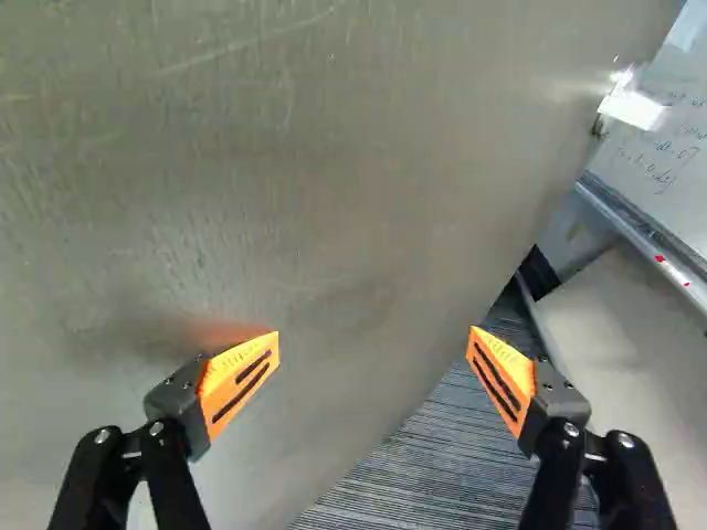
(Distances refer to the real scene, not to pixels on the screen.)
<question>How much distance lies between the spot at pixel (655, 182) and the spot at pixel (554, 253), point to point? Use a full sentence.</question>
<answer>As the crow flies, the spot at pixel (655, 182) to the spot at pixel (554, 253) is 35.4 inches.</answer>
<question>How far off is the spot at pixel (479, 447) from whoever took this picture? Use a full sentence.</question>
<answer>In camera coordinates, the spot at pixel (479, 447) has a depth of 36.7 inches.</answer>
<question>Depth estimate for the spot at pixel (552, 425), please. Use a full sentence.</question>
<answer>The spot at pixel (552, 425) appears at a camera distance of 4.2 inches.</answer>
<question>Would you say the spot at pixel (605, 195) or the metal ledge seen at (635, 228) is farther from the camera? Use a full sentence.</question>
<answer>In terms of distance to the camera, between the spot at pixel (605, 195) and the metal ledge seen at (635, 228) the larger belongs to the spot at pixel (605, 195).</answer>
<question>Relative to the camera, is the spot at pixel (554, 253) nearer than the spot at pixel (557, 477)?</question>
<answer>No.</answer>
<question>Find the distance between the spot at pixel (651, 444) and the camera. Use a full sentence.</question>
<answer>The range from the camera to the spot at pixel (651, 444) is 30.5 inches.</answer>
<question>What is the direct line distance between the spot at pixel (479, 447) and the metal ledge seen at (635, 228)? Use a full sentence.</question>
<answer>Measured point to point, the spot at pixel (479, 447) and the metal ledge seen at (635, 228) are 36.0 inches apart.</answer>
<question>For this image, determine the depth of the spot at pixel (655, 182). Use a full sentence.</question>
<answer>Along the camera's viewing axis, the spot at pixel (655, 182) is 32.4 inches out.</answer>
